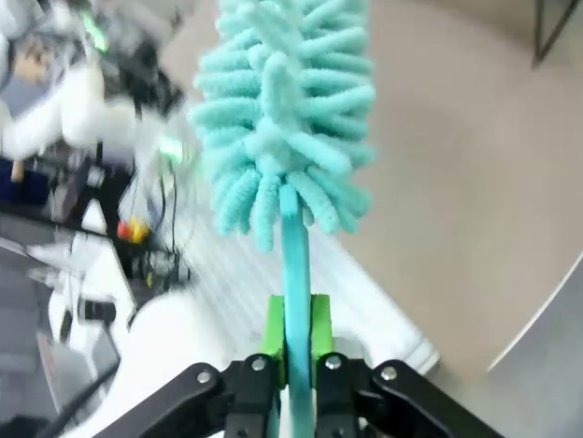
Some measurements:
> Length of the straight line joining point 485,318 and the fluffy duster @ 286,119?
It's about 41.1 cm.
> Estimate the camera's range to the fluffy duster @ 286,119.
That's 10.2 cm.
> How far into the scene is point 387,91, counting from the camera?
About 52.3 cm from the camera.
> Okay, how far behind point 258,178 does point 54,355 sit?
Approximately 66.0 cm.
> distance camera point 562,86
It's 36.1 cm away.
